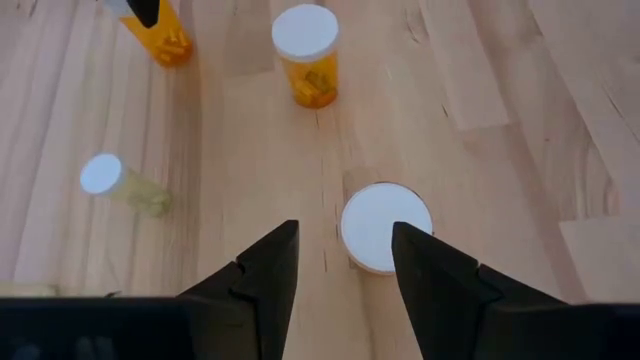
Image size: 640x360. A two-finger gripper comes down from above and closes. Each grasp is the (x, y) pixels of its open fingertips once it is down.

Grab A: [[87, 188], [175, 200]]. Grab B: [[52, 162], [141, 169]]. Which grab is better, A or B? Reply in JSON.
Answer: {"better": "A", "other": "finger_hits_object"}

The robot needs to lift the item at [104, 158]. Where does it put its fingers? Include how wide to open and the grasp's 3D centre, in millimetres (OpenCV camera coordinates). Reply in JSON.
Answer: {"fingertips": [[111, 221], [152, 160]], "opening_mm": 48, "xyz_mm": [-130, 5, 220]}

